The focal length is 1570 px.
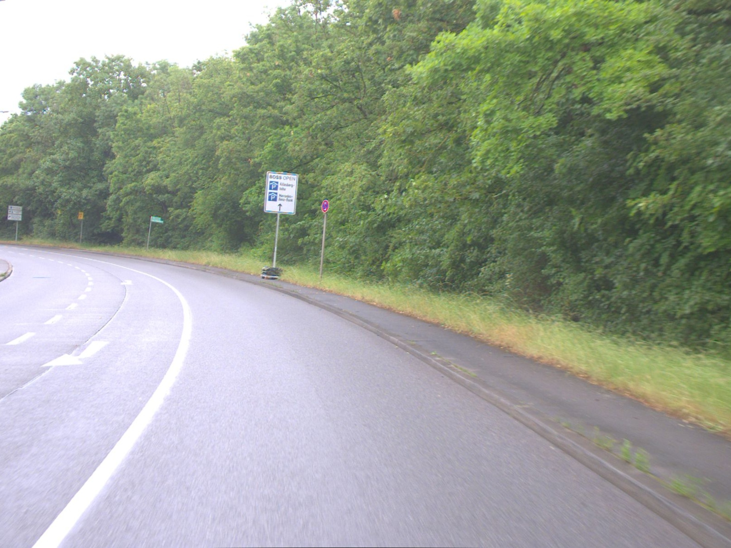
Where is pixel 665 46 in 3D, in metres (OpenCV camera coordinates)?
(3.98, -2.99, 20.80)

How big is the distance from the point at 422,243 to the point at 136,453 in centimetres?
3232

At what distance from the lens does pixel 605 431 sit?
483 inches

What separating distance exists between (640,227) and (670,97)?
409 centimetres

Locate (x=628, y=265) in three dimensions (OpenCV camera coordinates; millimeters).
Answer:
(4137, -138, 24717)

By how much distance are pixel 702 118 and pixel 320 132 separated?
4701 centimetres

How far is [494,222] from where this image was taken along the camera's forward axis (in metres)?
38.3

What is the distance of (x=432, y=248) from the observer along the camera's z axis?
42668mm

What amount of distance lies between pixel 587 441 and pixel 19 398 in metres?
5.97

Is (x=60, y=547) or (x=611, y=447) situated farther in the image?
(x=611, y=447)

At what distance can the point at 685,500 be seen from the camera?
29.3ft

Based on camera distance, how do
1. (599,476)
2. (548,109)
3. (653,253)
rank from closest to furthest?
(599,476), (653,253), (548,109)

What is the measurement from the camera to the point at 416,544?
8131mm

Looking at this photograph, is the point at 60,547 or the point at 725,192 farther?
the point at 725,192

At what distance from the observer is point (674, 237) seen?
72.7ft

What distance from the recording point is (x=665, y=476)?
9.92 metres

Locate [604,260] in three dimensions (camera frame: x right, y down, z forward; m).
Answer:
(4.06, -0.23, 26.63)

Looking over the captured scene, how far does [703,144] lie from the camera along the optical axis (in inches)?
750

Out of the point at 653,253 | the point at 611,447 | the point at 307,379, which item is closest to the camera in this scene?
the point at 611,447

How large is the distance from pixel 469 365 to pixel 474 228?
20787 millimetres

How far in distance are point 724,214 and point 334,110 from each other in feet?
157

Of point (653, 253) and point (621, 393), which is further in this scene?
point (653, 253)

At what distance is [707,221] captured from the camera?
2172cm
